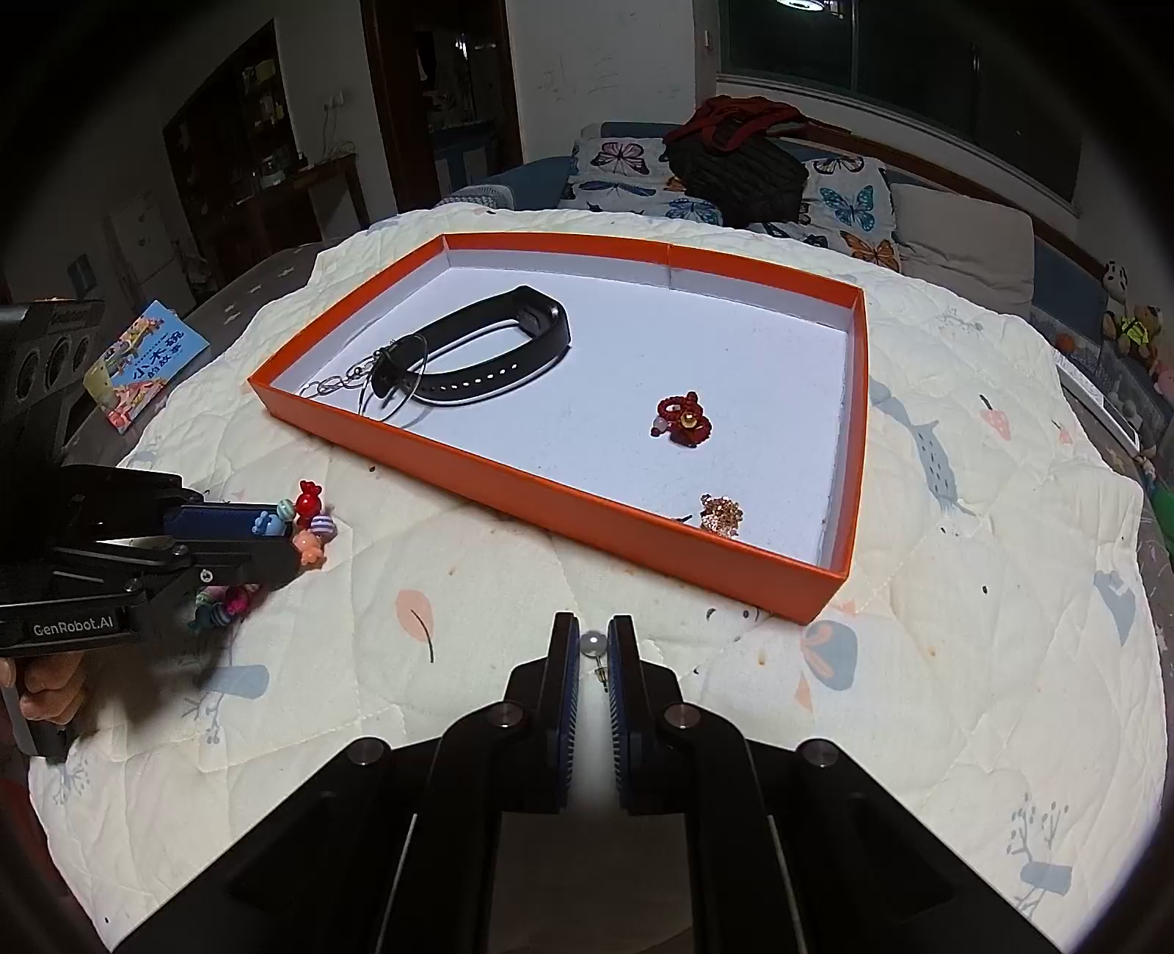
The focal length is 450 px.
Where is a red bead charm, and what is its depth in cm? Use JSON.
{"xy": [683, 419], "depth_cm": 16.3}
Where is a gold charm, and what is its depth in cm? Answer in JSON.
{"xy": [721, 513], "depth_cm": 14.8}
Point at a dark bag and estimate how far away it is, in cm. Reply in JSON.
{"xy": [740, 172], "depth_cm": 110.7}
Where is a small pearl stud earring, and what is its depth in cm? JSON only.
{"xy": [592, 644], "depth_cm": 12.5}
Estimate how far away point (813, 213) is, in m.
1.105
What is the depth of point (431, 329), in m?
0.212
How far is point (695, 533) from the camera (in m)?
0.112
